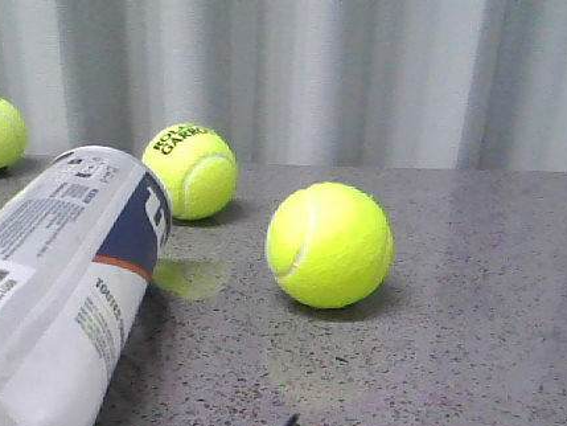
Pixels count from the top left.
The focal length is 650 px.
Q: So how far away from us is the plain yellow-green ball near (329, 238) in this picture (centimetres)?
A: Around 31.9 centimetres.
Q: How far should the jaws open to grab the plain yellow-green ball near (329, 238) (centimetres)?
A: Around 6.5 centimetres.
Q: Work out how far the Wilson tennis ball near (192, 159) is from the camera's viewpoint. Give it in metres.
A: Around 0.435 metres.
